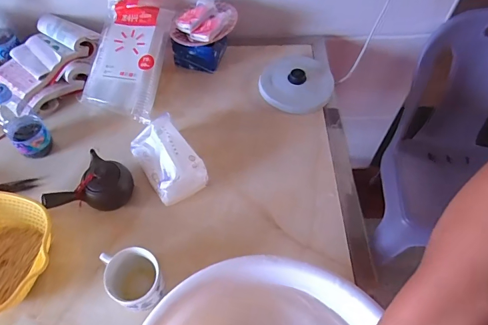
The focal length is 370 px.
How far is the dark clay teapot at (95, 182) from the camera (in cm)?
61.8
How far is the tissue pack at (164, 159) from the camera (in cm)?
64.9
